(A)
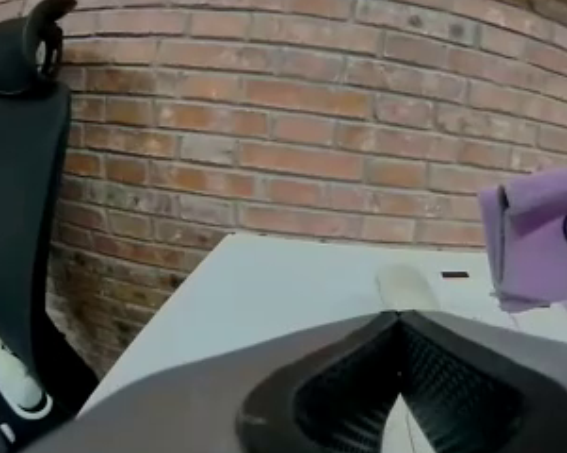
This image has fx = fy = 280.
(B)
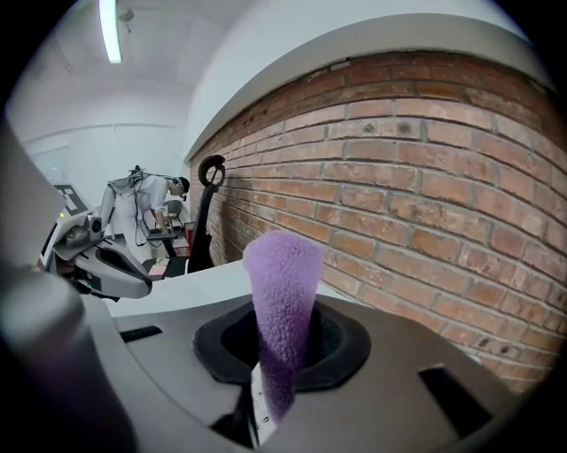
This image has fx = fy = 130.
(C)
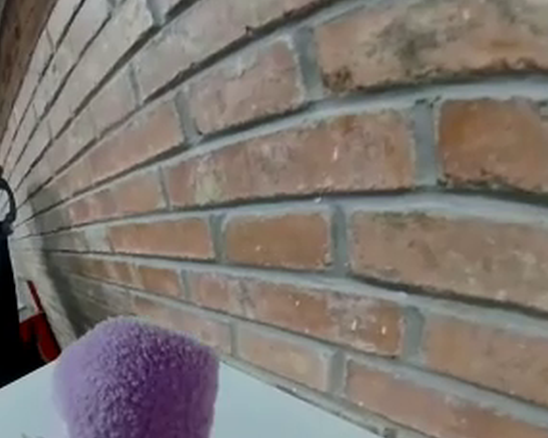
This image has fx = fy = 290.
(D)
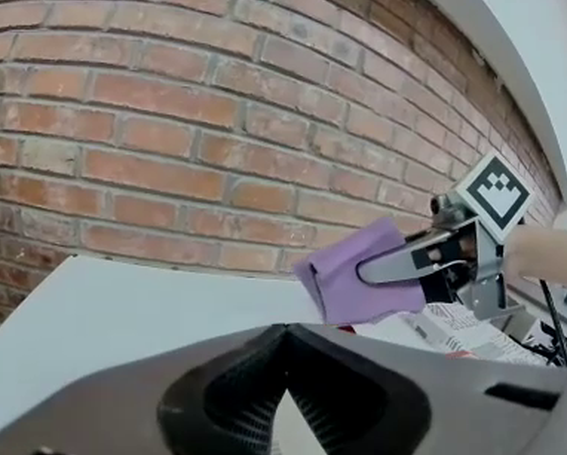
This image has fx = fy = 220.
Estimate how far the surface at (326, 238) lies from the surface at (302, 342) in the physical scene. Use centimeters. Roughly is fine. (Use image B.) 33
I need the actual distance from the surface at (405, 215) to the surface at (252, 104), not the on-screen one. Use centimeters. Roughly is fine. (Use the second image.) 83
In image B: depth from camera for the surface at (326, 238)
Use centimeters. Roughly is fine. 37
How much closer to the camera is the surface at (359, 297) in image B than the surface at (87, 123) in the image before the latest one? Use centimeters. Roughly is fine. 6
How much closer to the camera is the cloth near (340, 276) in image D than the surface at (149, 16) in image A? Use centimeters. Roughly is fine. 25
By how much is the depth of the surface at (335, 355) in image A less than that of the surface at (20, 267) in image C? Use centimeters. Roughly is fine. 118
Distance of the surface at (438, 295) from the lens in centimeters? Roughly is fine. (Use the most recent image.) 23
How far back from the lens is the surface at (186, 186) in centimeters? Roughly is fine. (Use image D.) 33
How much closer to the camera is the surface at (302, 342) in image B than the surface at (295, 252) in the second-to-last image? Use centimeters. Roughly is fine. 18
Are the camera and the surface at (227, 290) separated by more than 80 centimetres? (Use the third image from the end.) no
